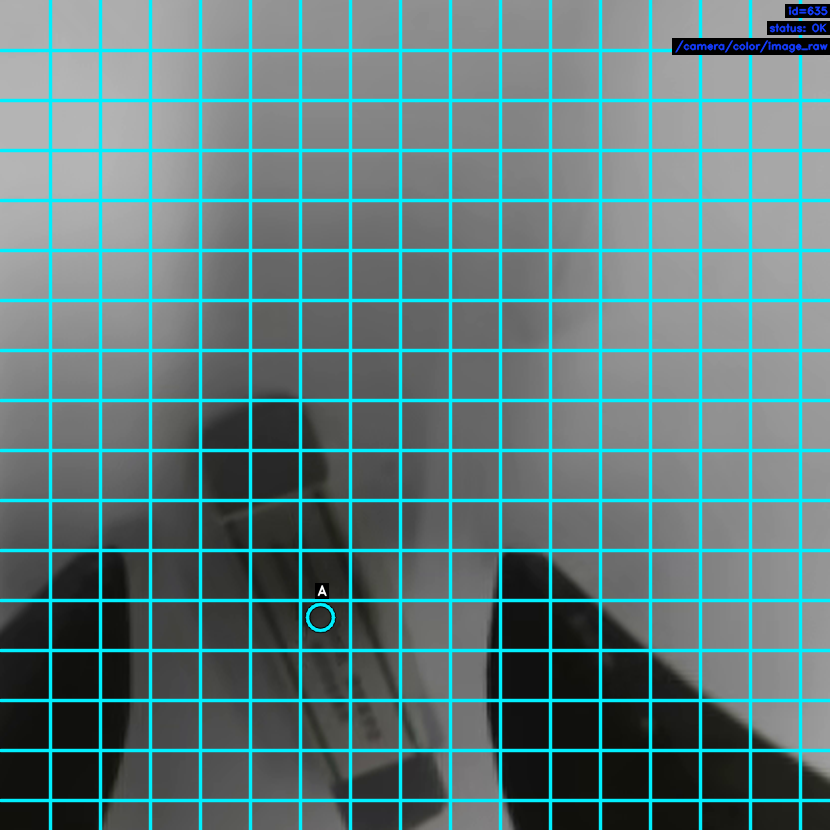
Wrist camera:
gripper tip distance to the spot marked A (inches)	0.5
